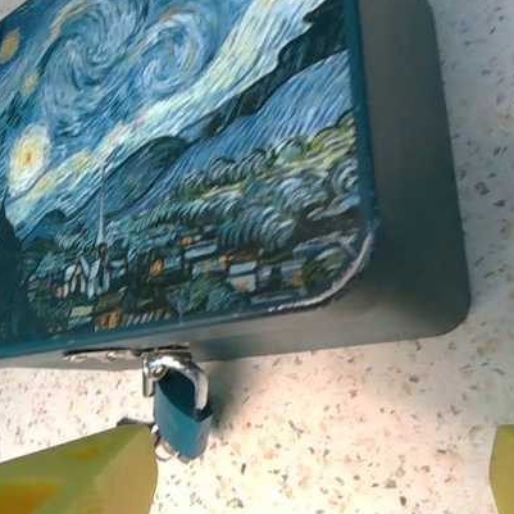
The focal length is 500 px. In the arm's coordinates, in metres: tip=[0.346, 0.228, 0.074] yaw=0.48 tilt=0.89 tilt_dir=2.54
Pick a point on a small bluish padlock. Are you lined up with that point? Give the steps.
Small bluish padlock: at (181, 414)
Where the gripper would land if it went straight down: (433, 439)
Error right in the picture ≈ -0.076 m
Error up in the picture ≈ 0.008 m
Picture right, in the arm's axes = (cos(yaw), sin(yaw)) = (cos(0.48), sin(0.48)) = (0.887, 0.462)
Picture up, in the arm's axes = (-sin(yaw), cos(yaw)) = (-0.462, 0.887)
Move = error right × picture right + error up × picture up = -0.076 × (0.887, 0.462) + 0.008 × (-0.462, 0.887) = (-0.071, -0.028) m
Target = tip + move = (0.346, 0.228) + (-0.071, -0.028) = (0.275, 0.200) m
Distance to move = √((-0.071)² + (-0.028)²) = 0.076 m
Lined up (within 0.02 m)? 0.076 ≥ 0.02, so no
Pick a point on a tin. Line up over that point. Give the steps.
Tin: at (159, 145)
Where the gripper would land if it went straight down: (433, 439)
Error right in the picture ≈ -0.036 m
Error up in the picture ≈ 0.069 m
Picture right, in the arm's axes = (cos(yaw), sin(yaw)) = (cos(0.48), sin(0.48)) = (0.887, 0.462)
Picture up, in the arm's axes = (-sin(yaw), cos(yaw)) = (-0.462, 0.887)
Move = error right × picture right + error up × picture up = -0.036 × (0.887, 0.462) + 0.069 × (-0.462, 0.887) = (-0.064, 0.045) m
Target = tip + move = (0.346, 0.228) + (-0.064, 0.045) = (0.282, 0.273) m
Distance to move = √((-0.064)² + 0.045²) = 0.078 m
Lined up already (within 0.02 m)? 0.078 ≥ 0.02, so no
